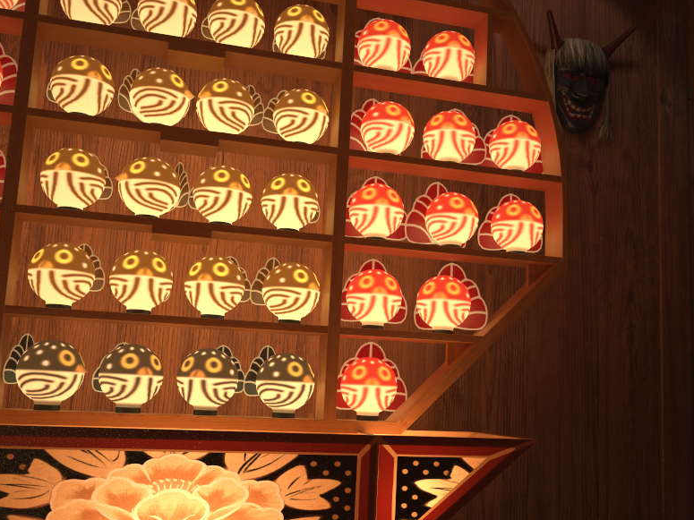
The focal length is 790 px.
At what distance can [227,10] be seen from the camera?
76.3 inches

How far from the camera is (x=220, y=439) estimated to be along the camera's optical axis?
65.5 inches

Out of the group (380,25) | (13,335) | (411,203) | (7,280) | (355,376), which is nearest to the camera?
(7,280)

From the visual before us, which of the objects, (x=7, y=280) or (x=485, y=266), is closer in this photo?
(x=7, y=280)

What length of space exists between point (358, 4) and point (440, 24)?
0.74m

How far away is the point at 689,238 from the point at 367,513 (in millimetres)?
1811

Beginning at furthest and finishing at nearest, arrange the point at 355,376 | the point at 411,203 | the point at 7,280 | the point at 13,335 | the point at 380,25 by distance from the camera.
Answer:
the point at 411,203 > the point at 13,335 > the point at 380,25 > the point at 355,376 > the point at 7,280

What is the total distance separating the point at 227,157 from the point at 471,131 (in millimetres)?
852

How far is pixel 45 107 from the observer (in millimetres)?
2432

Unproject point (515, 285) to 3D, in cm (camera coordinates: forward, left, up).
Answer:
(269, -58, -9)

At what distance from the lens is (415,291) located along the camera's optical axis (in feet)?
8.53

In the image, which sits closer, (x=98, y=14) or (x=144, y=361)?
(x=144, y=361)

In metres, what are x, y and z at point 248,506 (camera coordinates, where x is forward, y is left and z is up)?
(1.65, 0.20, -0.51)

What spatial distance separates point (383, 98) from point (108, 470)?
1566 millimetres

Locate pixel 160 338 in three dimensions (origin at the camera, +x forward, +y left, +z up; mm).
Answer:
(2400, 555, -236)

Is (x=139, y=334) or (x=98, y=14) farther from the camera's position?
(x=139, y=334)

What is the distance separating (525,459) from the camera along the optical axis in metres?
2.60

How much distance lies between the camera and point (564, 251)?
205 cm

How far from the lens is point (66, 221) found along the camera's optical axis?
6.03 feet

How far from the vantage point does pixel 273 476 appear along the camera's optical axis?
5.49ft

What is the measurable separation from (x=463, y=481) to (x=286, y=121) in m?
0.95

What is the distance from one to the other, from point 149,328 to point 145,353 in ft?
2.04

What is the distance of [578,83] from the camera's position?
9.19ft
